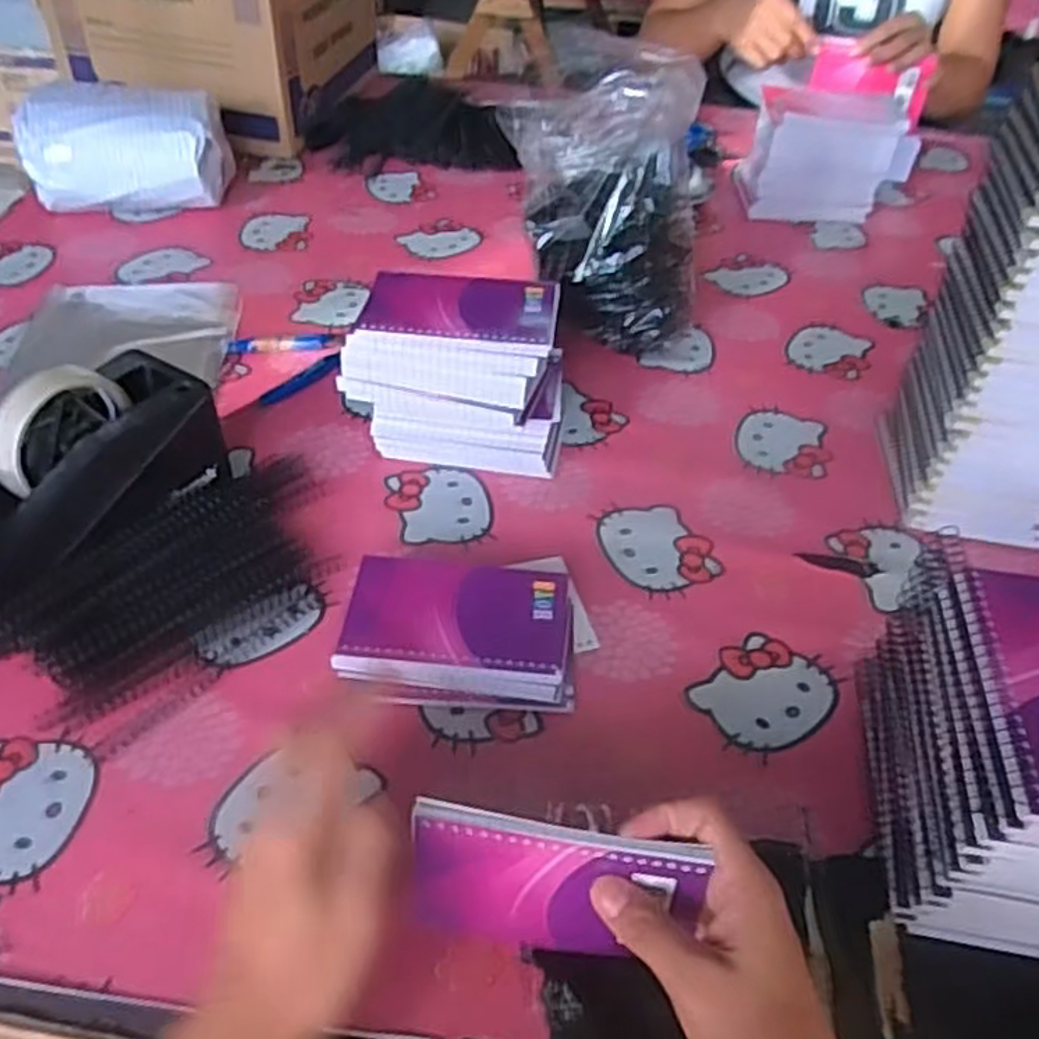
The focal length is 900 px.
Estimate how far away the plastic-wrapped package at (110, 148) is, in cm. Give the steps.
Edge pixels: (15, 149), (232, 152)
True size: about 22.1 cm
Size in pixels = sqrt((232 - 15)^2 + (152 - 149)^2) = 217 px
Depth = focal length * true size / size in pixels = 900 * 22.1 / 217 = 91.7 cm
